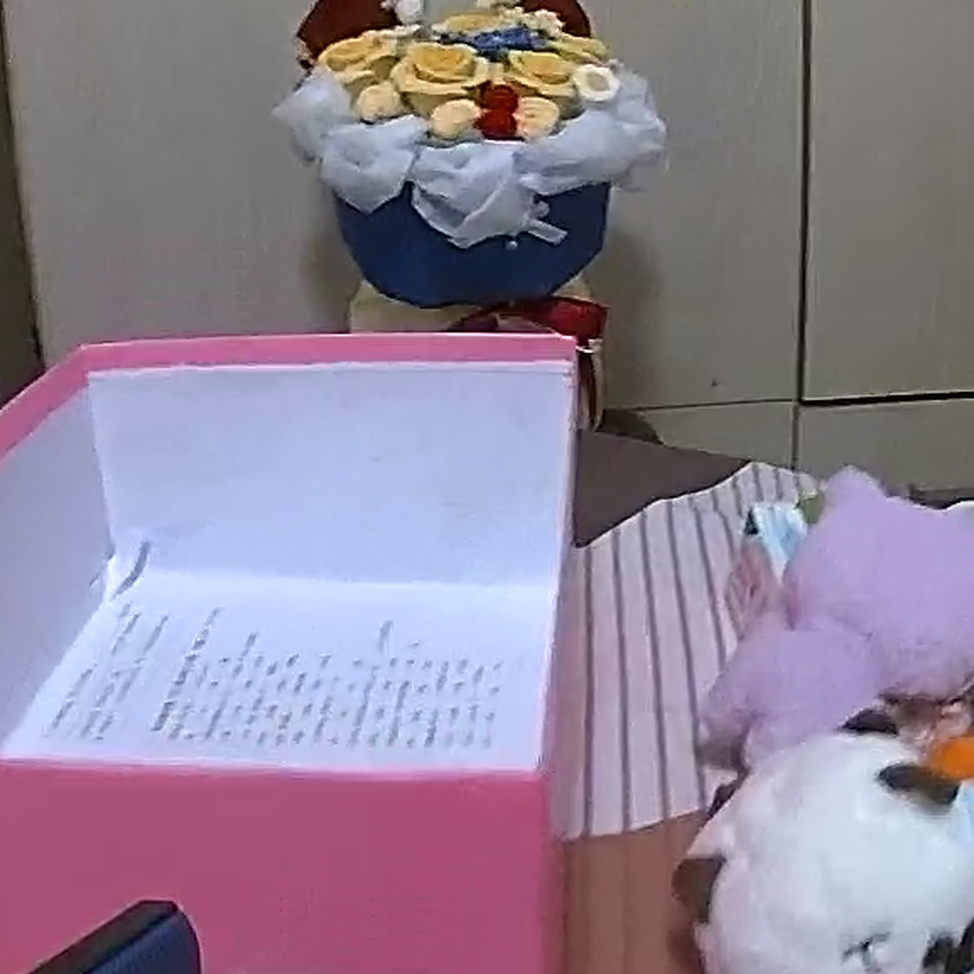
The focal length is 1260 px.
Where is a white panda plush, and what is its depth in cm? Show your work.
Position in the image: (833, 892)
Opposite edges: (698, 946), (971, 833)
Apparent size = sqrt((971 - 698)^2 + (946 - 833)^2) = 295 px
Real size ≈ 7.1 cm
Distance = focal length * real size / apparent size = 1260 * 7.1 / 295 = 30.3 cm
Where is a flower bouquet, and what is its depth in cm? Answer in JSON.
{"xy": [468, 146], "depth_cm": 78.1}
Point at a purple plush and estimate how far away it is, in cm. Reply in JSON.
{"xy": [898, 603], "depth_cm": 37.9}
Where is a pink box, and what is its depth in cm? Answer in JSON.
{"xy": [215, 633], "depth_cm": 48.9}
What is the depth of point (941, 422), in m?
1.231
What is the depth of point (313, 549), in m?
0.516
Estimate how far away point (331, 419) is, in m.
0.488
